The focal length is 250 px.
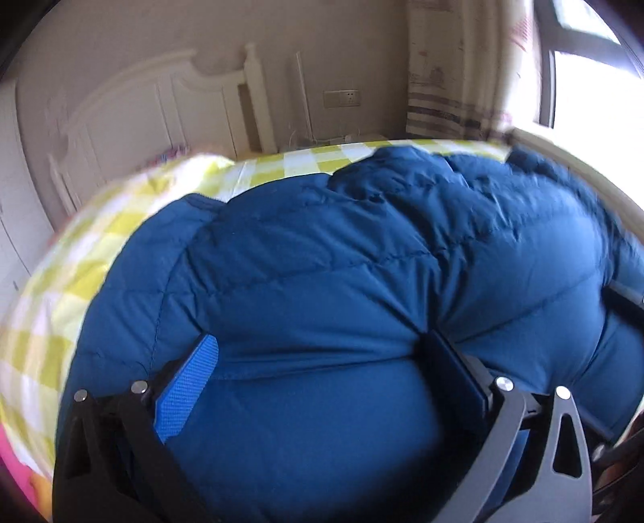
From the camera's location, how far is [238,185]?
0.38 m

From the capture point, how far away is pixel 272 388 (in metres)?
0.10

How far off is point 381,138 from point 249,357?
3.925ft

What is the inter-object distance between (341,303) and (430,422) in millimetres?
66

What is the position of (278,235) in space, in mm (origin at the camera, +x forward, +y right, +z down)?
(123, -22, -16)

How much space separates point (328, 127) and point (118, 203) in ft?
3.42

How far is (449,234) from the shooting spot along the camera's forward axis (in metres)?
0.11

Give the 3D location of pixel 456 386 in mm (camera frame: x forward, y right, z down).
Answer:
(79, 53, 47)

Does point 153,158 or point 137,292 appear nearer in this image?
point 137,292

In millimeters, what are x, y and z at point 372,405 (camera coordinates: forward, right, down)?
(89, 21, 57)

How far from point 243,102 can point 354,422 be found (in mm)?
1254

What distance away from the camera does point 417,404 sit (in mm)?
86

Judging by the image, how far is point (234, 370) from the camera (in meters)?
0.10

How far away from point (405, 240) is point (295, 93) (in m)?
1.18

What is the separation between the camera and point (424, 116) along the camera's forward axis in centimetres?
80.5

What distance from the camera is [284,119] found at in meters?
1.05

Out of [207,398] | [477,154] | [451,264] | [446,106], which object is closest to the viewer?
[207,398]

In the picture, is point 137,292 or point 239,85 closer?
point 137,292

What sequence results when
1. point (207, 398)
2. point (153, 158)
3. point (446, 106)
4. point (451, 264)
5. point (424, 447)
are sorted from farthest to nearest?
point (153, 158) > point (446, 106) > point (451, 264) > point (207, 398) > point (424, 447)

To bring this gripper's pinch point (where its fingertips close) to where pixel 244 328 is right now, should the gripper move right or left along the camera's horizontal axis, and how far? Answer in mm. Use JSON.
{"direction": "left", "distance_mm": 35}

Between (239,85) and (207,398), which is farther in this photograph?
(239,85)

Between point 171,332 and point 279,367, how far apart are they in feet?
0.19

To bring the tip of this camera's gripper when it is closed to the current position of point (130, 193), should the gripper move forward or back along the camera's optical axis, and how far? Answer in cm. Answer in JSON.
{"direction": "forward", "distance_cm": 20.7}

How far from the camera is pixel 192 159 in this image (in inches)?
17.98

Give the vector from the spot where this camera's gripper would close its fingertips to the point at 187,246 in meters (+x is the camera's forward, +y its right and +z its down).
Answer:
(0.009, -0.083, -0.047)

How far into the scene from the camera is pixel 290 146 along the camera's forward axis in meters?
1.11

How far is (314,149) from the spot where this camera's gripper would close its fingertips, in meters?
0.43
